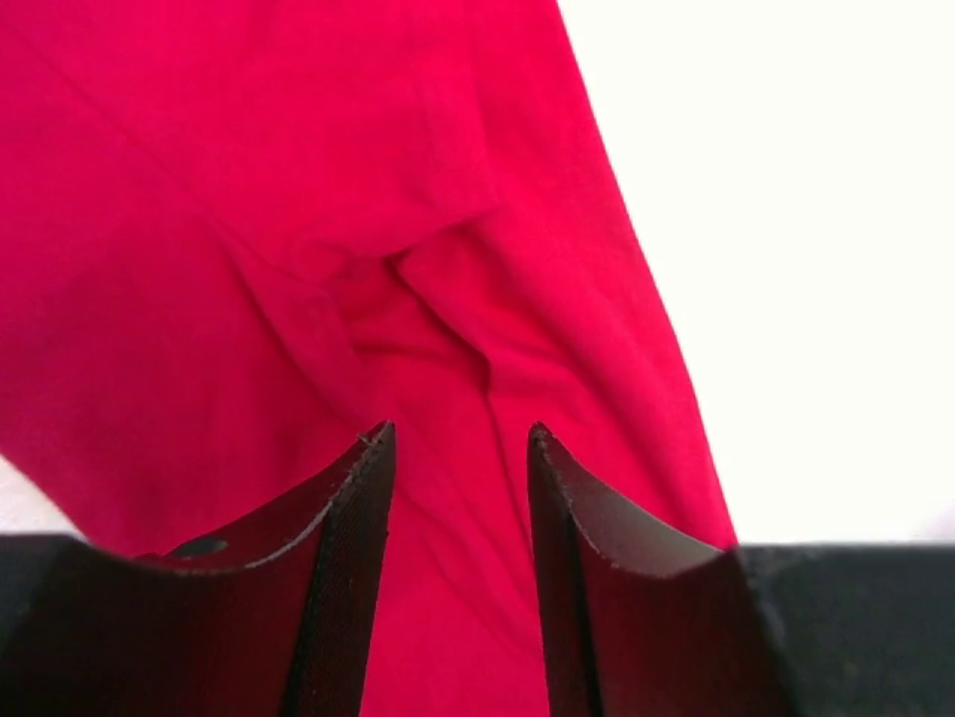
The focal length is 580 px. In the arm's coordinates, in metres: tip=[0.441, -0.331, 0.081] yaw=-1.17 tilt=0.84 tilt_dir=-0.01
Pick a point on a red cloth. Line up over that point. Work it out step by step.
Red cloth: pixel (300, 223)
Going straight down, the gripper lands at: (391, 418)
Gap right in the picture ~ -0.029 m
Gap up in the picture ~ 0.064 m
Picture right, in the arm's axes = (cos(yaw), sin(yaw)) = (cos(-1.17), sin(-1.17)) = (0.390, -0.921)
Picture up, in the arm's axes = (-sin(yaw), cos(yaw)) = (0.921, 0.390)
Move = gap right * picture right + gap up * picture up = -0.029 * (0.390, -0.921) + 0.064 * (0.921, 0.390) = (0.048, 0.052) m
New position = tip + move = (0.441, -0.331) + (0.048, 0.052) = (0.489, -0.279) m
Length of the move = sqrt(0.048**2 + 0.052**2) = 0.071 m
Lined up to begin with (within 0.02 m)? 0.071 >= 0.02, so no
